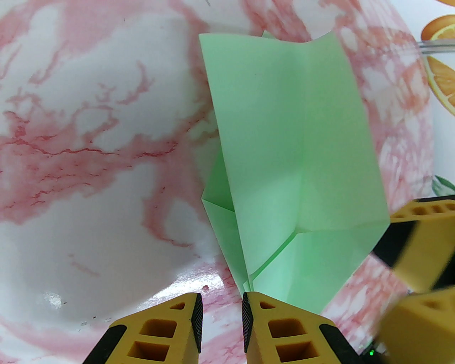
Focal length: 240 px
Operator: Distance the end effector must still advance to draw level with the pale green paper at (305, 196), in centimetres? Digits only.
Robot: 5.3
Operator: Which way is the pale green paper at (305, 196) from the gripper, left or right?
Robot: right
